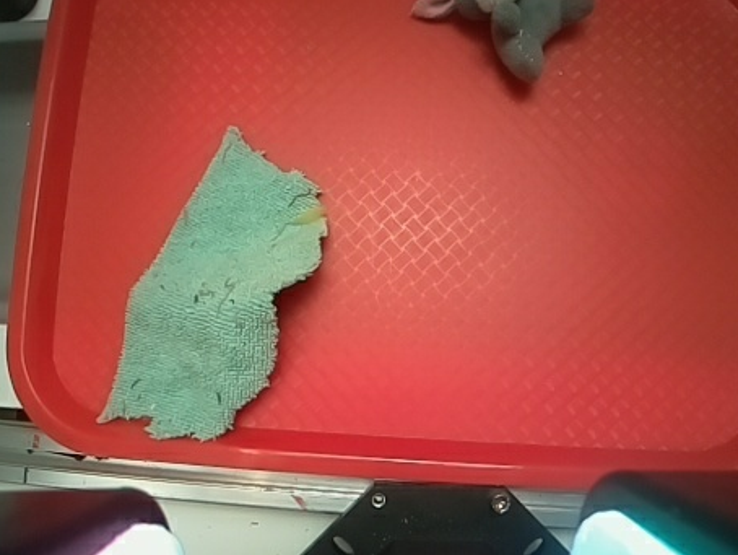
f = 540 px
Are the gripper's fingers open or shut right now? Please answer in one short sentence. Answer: The gripper's fingers are wide open.
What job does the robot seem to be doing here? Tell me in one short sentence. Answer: It may be getting ready to pick up items from a tray, though nothing is being gripped yet.
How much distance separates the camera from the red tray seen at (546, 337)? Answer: 27.3 cm
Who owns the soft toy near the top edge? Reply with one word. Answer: Unknown
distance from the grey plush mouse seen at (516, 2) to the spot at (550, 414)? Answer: 21.0 cm
